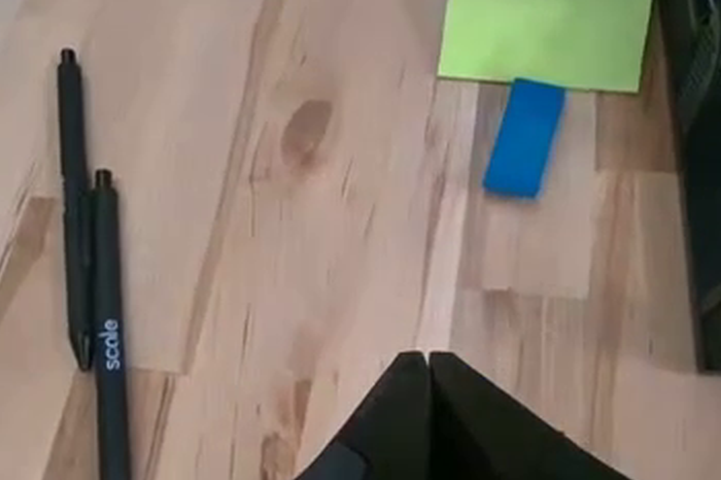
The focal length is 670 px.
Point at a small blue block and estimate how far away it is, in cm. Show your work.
Location: (520, 155)
Opposite edges: (498, 132), (550, 146)
Span in the image = √((550 − 498)² + (146 − 132)²) = 54 px
Actual span ≈ 1.9 cm
Distance from the camera = focal length × actual span / span in the image = 670 × 1.9 / 54 = 23.6 cm
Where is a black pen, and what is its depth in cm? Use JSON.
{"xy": [77, 202], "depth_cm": 25.8}
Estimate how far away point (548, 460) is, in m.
0.068
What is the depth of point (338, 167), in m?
0.255
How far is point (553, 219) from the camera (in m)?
0.234
